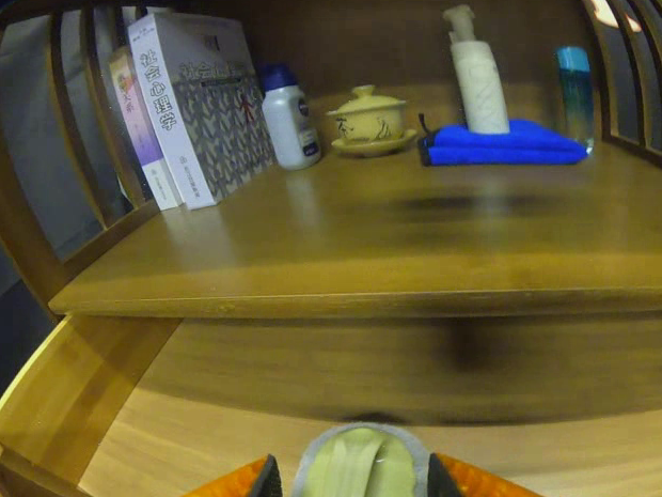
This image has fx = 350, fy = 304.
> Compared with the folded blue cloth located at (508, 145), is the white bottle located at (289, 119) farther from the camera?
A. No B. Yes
B.
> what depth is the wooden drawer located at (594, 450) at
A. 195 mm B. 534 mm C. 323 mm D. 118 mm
D.
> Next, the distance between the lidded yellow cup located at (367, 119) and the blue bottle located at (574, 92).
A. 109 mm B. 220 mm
B.
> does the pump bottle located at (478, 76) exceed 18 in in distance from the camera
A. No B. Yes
A.
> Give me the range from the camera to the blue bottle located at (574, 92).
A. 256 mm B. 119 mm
A.
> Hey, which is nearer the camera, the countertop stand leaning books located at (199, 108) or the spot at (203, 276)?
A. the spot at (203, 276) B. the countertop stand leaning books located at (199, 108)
A.
